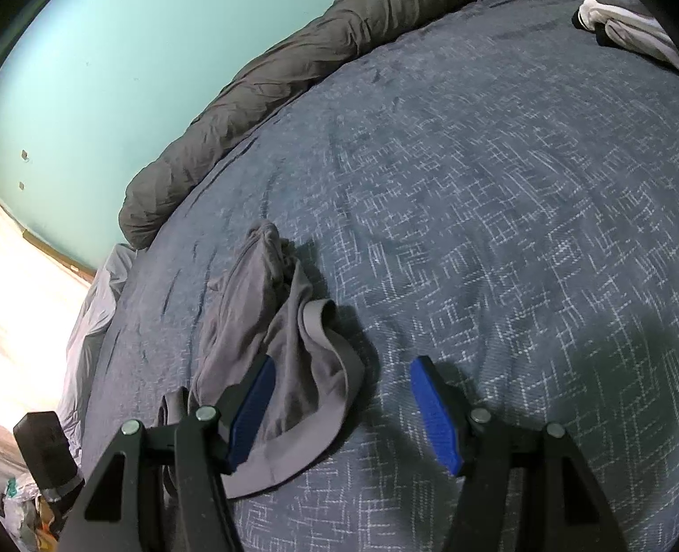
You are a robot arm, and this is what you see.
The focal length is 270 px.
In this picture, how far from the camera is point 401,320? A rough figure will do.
6 inches.
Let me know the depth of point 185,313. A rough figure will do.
13 inches.
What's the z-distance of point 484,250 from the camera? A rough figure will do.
5 inches.
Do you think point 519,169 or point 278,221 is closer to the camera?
Point 519,169.
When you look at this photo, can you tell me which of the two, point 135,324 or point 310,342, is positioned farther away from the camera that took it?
Point 135,324.
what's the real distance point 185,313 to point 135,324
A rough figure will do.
15 inches.
